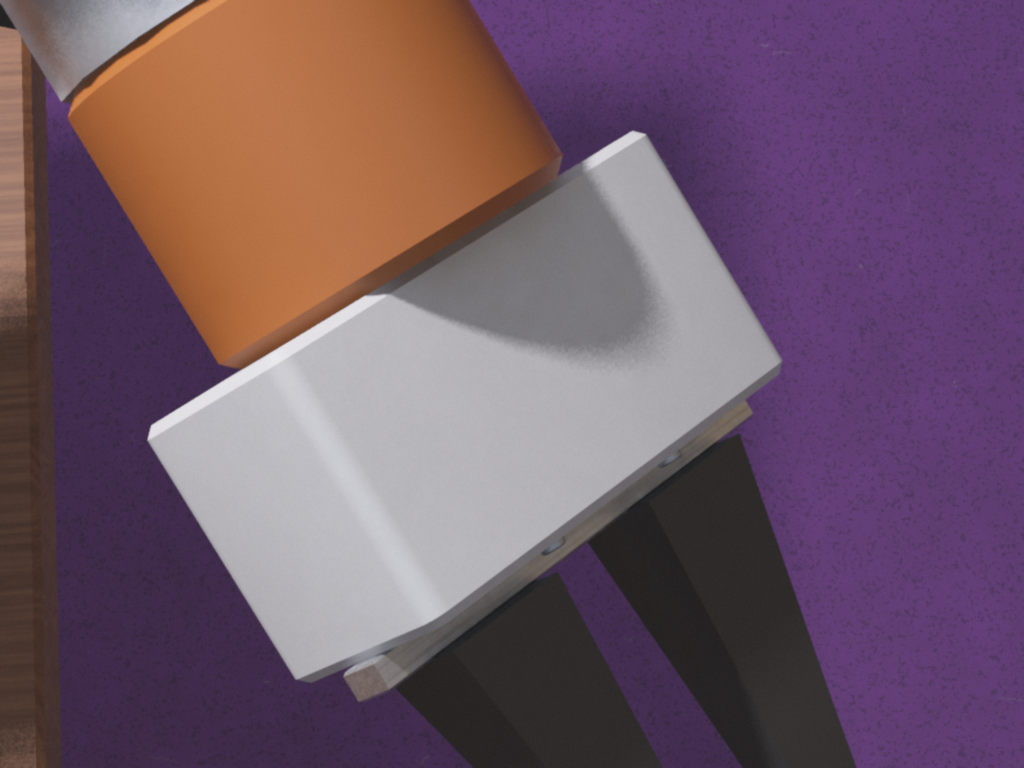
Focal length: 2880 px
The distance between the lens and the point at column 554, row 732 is 20 inches.
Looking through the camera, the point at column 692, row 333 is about 21 inches away.
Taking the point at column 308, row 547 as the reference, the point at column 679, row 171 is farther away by 35 inches.
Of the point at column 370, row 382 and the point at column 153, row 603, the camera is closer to the point at column 370, row 382.
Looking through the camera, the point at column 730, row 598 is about 21 inches away.
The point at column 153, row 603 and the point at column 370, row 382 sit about 33 inches from each other.
